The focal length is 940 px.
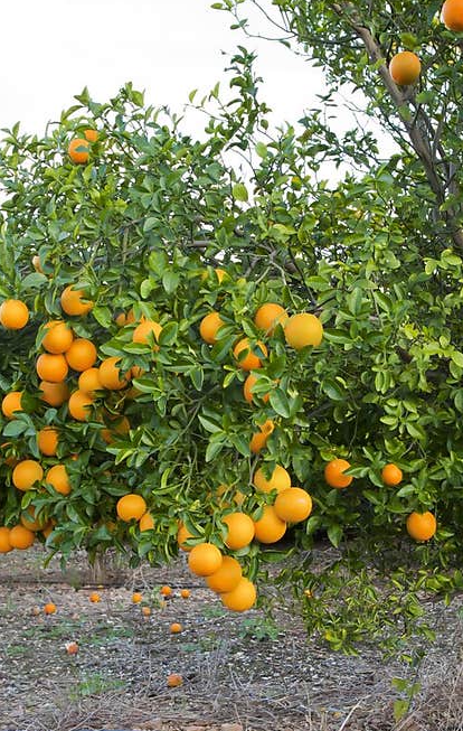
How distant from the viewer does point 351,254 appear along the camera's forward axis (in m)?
2.34

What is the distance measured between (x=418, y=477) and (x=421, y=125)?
102cm

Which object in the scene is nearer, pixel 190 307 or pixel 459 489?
pixel 190 307

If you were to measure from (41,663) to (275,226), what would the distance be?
3.86m

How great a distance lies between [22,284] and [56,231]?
14cm

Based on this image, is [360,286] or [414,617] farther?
[414,617]

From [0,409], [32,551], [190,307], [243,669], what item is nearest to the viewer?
[190,307]

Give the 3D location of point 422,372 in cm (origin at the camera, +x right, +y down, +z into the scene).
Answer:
(44, 2, 217)

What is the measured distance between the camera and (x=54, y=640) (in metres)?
5.71

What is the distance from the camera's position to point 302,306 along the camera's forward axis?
218 centimetres

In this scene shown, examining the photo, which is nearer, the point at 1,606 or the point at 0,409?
the point at 0,409

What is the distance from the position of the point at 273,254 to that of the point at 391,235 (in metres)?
0.35

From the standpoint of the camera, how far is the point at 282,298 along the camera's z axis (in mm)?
2054

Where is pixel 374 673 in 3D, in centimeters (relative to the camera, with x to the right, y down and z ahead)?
(73, 158, 464)

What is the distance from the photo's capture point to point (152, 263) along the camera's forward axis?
1.96 metres

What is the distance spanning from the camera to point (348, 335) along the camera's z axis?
207 cm

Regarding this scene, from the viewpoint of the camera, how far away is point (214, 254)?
2278mm

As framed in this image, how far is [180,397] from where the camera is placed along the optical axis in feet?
6.33

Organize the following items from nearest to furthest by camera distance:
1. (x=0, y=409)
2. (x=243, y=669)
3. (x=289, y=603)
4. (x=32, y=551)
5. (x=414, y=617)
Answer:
(x=0, y=409) → (x=414, y=617) → (x=243, y=669) → (x=289, y=603) → (x=32, y=551)

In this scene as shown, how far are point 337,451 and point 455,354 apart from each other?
35 centimetres

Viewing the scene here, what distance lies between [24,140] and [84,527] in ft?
3.42

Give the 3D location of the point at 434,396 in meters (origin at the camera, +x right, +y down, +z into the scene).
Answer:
(0.55, 0.09, 2.53)

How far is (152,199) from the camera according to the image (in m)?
2.12
